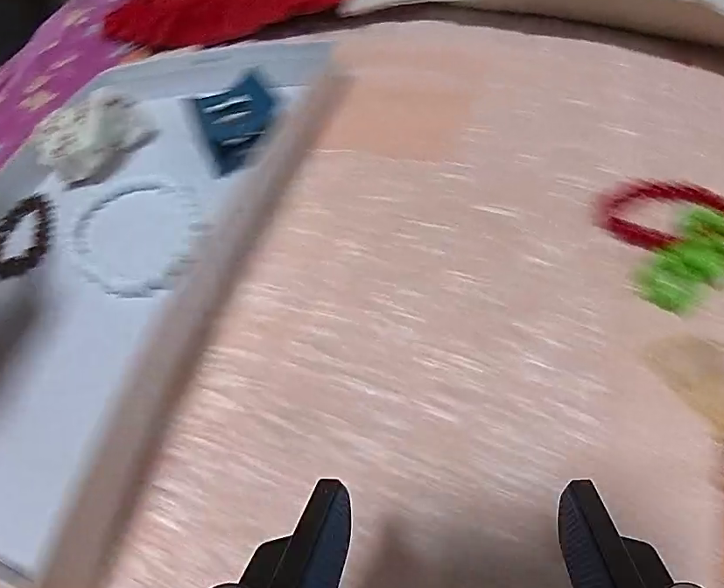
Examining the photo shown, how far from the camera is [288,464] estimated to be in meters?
0.18

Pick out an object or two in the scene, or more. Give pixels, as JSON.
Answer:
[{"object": "red bead bracelet", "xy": [660, 209]}]

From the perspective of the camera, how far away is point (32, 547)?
16.6 cm

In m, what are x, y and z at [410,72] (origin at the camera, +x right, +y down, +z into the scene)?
(0.028, -0.152, 0.347)

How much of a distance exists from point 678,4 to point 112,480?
0.43 metres

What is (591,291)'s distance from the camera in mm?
207

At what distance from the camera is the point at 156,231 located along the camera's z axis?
266 millimetres

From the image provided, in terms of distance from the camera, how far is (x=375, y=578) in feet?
0.48

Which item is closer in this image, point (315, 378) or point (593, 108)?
point (315, 378)

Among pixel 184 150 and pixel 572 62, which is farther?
pixel 572 62

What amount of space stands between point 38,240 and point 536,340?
0.28 meters

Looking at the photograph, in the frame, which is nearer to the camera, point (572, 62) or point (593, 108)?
point (593, 108)

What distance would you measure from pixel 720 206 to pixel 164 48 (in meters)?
0.47

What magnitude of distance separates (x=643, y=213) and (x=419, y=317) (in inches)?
4.92

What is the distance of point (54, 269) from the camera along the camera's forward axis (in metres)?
0.26

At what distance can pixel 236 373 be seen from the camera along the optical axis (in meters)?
0.20

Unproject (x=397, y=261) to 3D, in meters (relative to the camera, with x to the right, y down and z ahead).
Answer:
(0.015, -0.014, 0.231)

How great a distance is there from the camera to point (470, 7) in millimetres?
417
